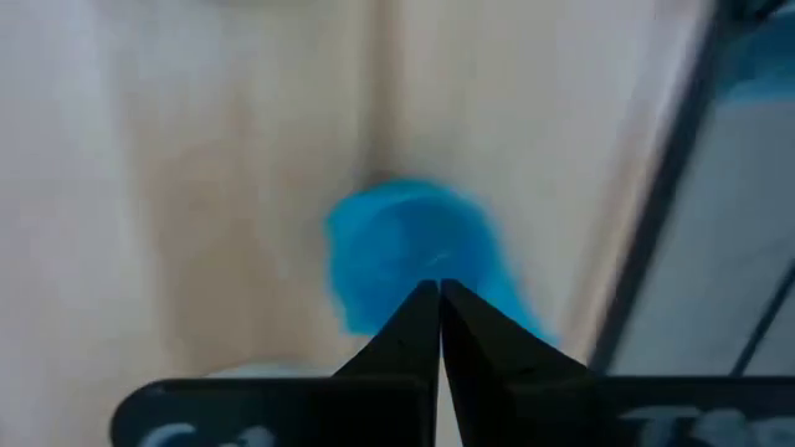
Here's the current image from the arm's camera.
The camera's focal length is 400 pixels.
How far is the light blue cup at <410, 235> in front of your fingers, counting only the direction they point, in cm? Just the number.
6.2
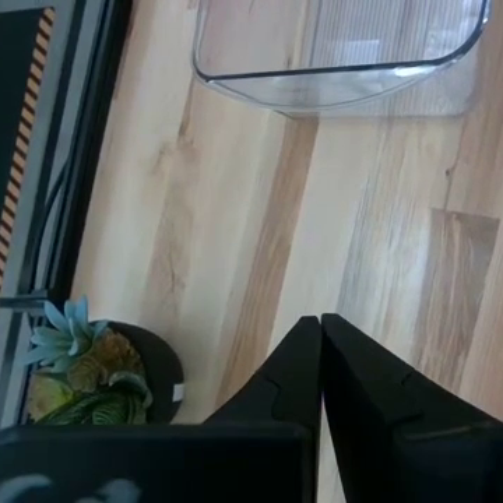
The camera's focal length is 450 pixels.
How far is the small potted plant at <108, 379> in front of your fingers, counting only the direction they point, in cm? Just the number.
14.4
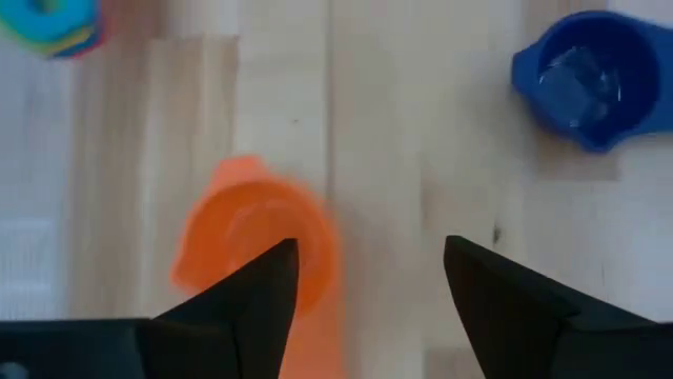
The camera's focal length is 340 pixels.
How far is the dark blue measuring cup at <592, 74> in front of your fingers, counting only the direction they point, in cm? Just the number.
6.1
